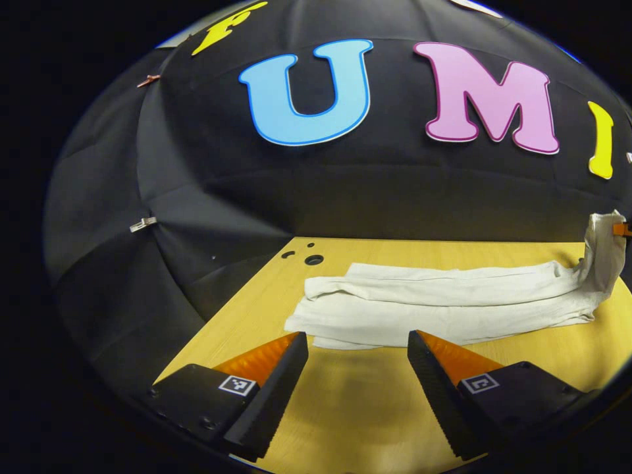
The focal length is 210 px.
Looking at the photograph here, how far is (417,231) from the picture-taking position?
54.4 cm

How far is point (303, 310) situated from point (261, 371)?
0.33m

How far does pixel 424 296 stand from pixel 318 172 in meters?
0.41

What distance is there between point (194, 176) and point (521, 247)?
1092 mm

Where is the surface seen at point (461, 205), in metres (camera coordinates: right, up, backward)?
(0.359, 0.096, -0.432)

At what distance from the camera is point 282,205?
62.7 centimetres

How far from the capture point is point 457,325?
10.76 inches

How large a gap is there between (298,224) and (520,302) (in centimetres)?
65.5

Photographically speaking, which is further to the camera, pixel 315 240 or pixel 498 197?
pixel 315 240

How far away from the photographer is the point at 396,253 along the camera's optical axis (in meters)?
0.54

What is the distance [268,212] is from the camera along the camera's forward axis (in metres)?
0.66

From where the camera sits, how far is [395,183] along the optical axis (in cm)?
46.1

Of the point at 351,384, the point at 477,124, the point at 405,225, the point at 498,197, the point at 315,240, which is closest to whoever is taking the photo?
the point at 351,384

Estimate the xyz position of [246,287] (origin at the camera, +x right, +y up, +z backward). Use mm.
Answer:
(-187, -146, -520)

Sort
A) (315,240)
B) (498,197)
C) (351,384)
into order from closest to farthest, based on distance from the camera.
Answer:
(351,384), (498,197), (315,240)

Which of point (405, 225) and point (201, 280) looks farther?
point (201, 280)

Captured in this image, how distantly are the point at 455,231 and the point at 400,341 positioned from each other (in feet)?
1.29

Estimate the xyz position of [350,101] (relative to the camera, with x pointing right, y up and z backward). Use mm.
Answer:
(56, 328, -359)

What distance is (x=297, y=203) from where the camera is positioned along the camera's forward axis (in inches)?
23.88

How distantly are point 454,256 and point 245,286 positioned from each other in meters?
0.56

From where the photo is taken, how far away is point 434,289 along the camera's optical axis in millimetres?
363

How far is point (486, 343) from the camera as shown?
0.22 m
